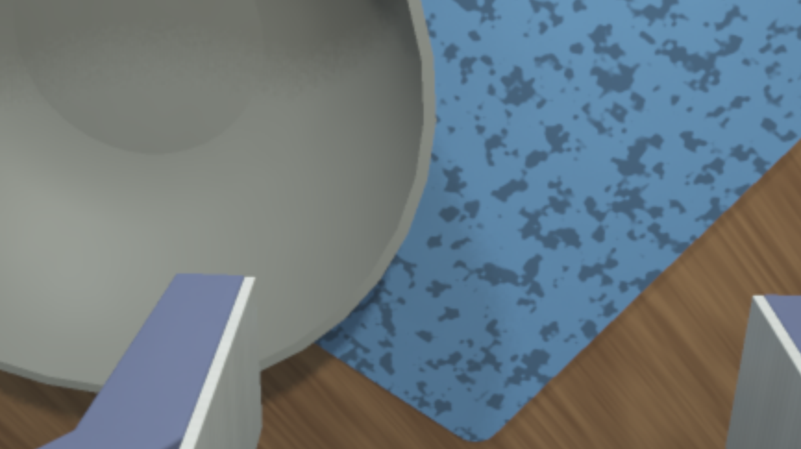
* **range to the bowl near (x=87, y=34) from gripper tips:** 19.8 cm
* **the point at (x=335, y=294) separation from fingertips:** 13.5 cm
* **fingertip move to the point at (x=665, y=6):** 5.8 cm right, then 1.0 cm up, then 15.8 cm forward
